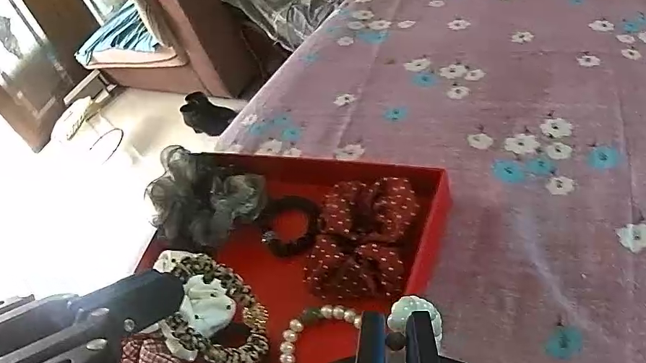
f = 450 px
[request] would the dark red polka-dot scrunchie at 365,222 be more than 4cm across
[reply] yes
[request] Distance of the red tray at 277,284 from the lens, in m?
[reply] 0.32m
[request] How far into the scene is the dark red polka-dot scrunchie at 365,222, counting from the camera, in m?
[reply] 0.31m
